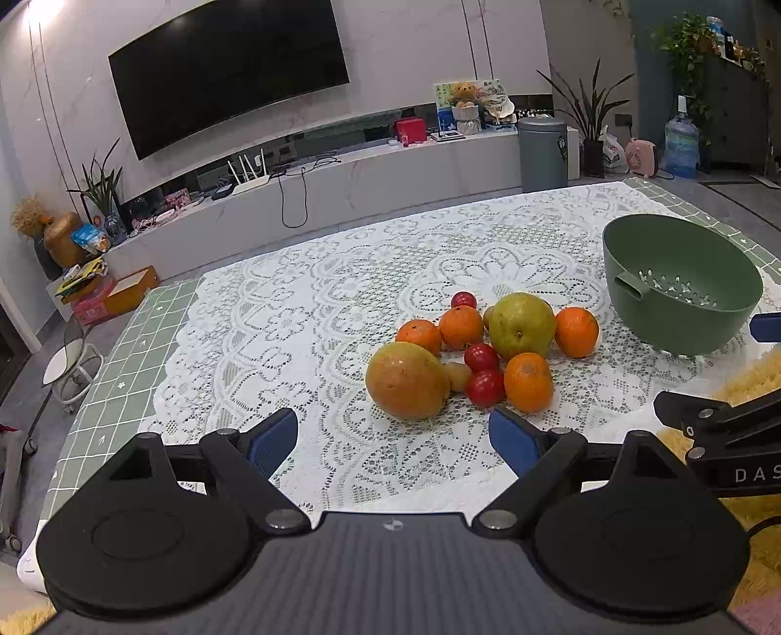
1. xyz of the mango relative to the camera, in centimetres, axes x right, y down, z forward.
(1.2, 4.2, 27.1)
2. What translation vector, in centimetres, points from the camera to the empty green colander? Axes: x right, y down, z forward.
(36.8, -5.3, 35.4)
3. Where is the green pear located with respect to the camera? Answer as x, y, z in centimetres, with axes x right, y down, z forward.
(10.7, 0.0, 28.8)
